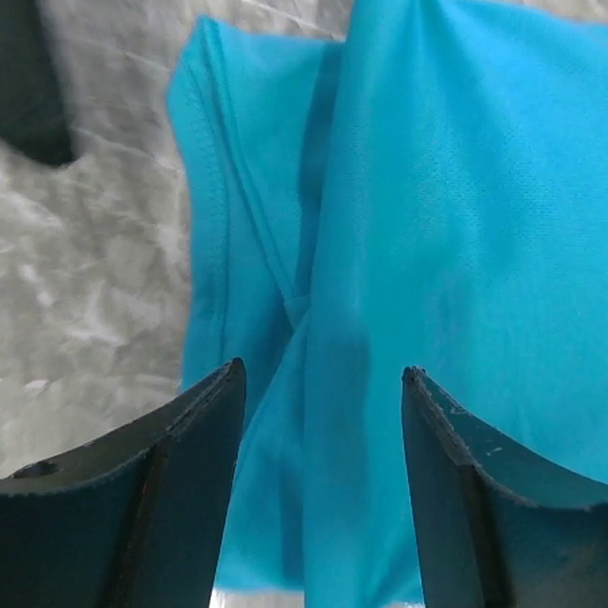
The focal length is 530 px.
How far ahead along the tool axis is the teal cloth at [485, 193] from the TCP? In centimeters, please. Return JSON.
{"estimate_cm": 7.5}
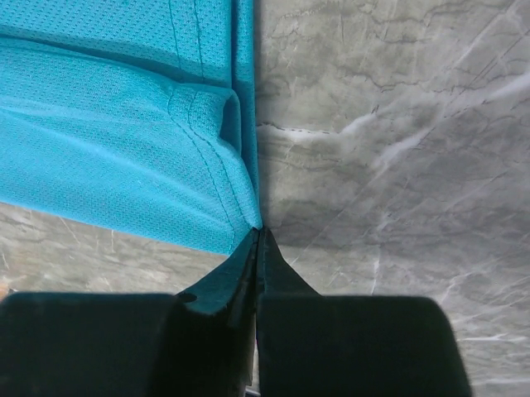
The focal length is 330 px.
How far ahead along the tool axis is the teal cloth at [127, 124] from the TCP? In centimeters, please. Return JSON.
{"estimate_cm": 1.3}
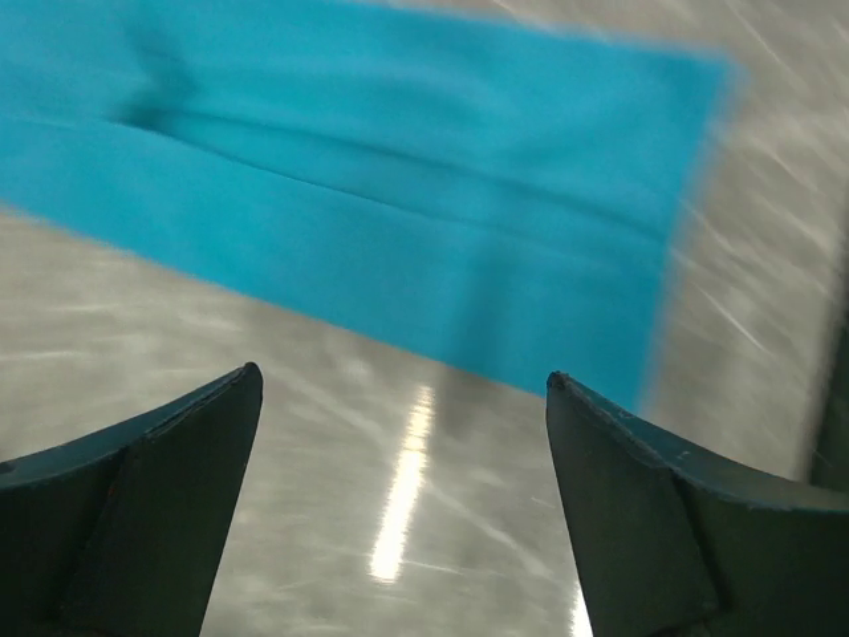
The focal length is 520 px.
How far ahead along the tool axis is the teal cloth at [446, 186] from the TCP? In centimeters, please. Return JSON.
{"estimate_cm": 19.7}
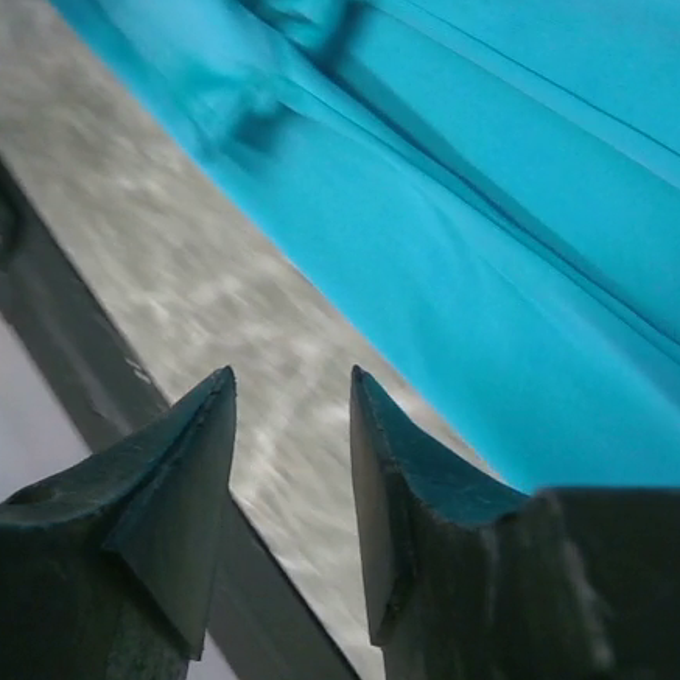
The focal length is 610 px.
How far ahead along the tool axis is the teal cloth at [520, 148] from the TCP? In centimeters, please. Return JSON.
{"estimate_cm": 9.6}
